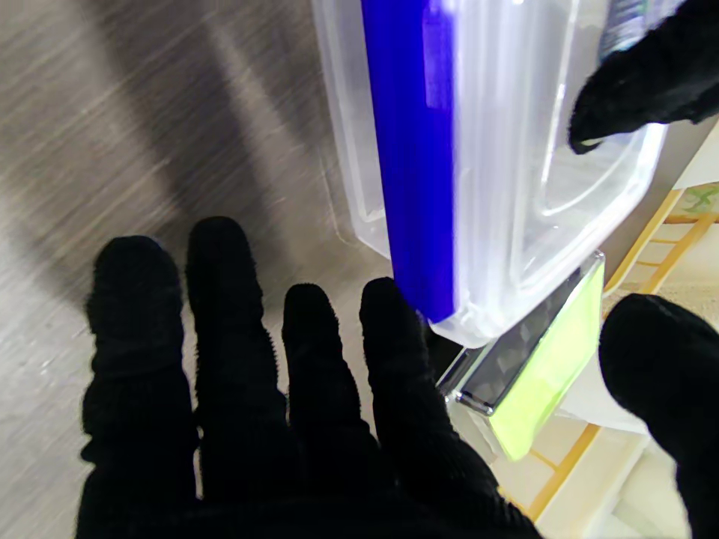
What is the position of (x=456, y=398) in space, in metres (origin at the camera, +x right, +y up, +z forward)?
(0.055, -0.074, 0.240)

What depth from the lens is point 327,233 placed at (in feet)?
0.566

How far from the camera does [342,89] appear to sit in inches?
5.75

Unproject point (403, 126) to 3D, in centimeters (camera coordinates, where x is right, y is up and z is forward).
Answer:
(1.0, 3.4, 9.7)

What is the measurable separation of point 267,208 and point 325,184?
0.027 metres

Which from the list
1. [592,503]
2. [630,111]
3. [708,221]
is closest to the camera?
[630,111]

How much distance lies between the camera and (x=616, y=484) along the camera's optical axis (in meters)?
0.395

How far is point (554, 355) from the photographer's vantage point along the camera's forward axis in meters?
0.275

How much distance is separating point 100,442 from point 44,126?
0.076 m

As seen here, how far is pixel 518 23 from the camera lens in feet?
0.292

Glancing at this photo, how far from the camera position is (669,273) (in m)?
0.499

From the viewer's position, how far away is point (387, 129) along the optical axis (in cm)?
10.0

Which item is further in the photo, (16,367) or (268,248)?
(268,248)

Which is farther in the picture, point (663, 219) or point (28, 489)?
point (663, 219)

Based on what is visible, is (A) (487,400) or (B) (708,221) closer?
(A) (487,400)

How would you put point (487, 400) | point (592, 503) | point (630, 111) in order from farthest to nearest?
point (592, 503), point (487, 400), point (630, 111)

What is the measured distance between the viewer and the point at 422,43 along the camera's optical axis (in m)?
0.085

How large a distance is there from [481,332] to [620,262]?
0.460 metres

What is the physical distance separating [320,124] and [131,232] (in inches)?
2.94

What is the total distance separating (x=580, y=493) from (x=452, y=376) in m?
0.271

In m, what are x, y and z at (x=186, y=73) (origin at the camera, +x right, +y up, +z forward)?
(-0.049, 0.055, 0.111)

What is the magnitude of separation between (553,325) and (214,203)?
209 mm

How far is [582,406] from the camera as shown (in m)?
0.444
